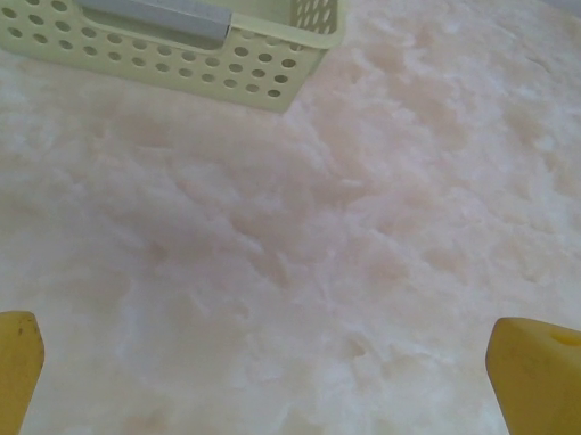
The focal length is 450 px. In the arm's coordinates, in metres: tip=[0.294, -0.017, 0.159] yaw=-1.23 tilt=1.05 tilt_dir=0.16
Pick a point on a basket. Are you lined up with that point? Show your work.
Basket: pixel (165, 22)
Spot straight below the gripper: (174, 403)
Gap right in the image ≈ -0.033 m
Gap up in the image ≈ 0.170 m
Image right, in the arm's axes = (cos(yaw), sin(yaw)) = (cos(-1.23), sin(-1.23)) = (0.334, -0.942)
Image up, in the arm's axes = (-sin(yaw), cos(yaw)) = (0.942, 0.334)
Move = gap right · image right + gap up · image up = -0.033 · (0.334, -0.942) + 0.170 · (0.942, 0.334) = (0.149, 0.088) m
Goal = tip + move = (0.294, -0.017) + (0.149, 0.088) = (0.443, 0.071) m
Length of the move = √(0.149² + 0.088²) = 0.173 m
Lined up (within 0.02 m)? 0.173 ≥ 0.02, so no
